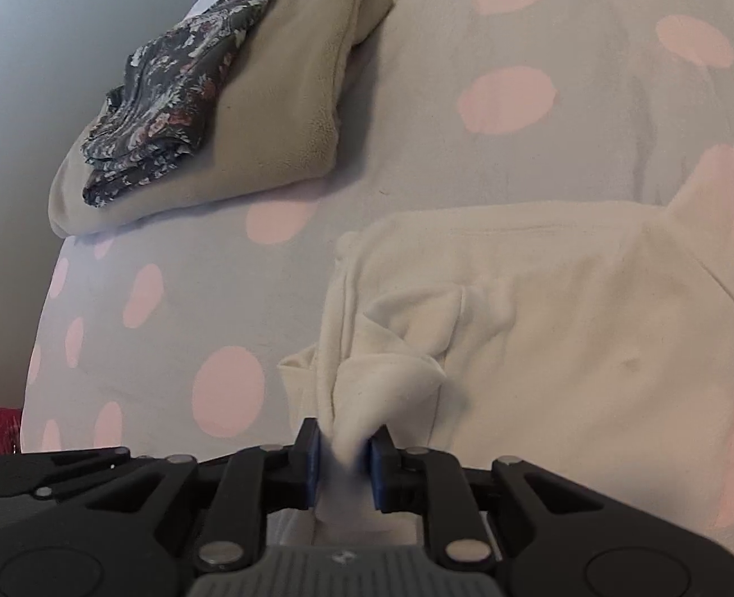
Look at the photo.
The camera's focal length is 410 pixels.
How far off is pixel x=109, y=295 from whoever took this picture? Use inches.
17.3 inches.
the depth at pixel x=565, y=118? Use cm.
24.0 centimeters.
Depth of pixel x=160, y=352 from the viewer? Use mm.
350 millimeters.
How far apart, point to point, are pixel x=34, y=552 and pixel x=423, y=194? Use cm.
26.6 centimeters.
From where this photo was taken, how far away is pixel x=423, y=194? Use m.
0.269 meters.
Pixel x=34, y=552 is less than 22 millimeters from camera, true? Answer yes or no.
No.
